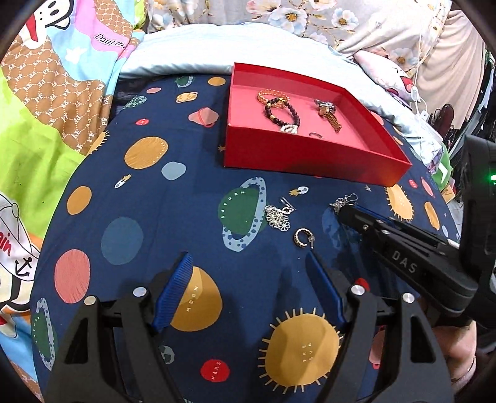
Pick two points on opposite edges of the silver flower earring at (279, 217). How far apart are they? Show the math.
True span: about 2.0 cm
Opposite edges: (279, 208), (279, 230)
Span in pixels = 230 - 208 = 22 px
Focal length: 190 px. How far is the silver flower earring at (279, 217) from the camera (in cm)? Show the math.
Depth = focal length * true span / span in pixels = 190 * 2.0 / 22 = 17.3 cm
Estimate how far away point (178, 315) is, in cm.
10.8
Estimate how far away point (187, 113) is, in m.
0.241
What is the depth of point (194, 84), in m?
0.308
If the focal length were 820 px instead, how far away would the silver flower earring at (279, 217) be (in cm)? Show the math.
Depth = focal length * true span / span in pixels = 820 * 2.0 / 22 = 74.5 cm
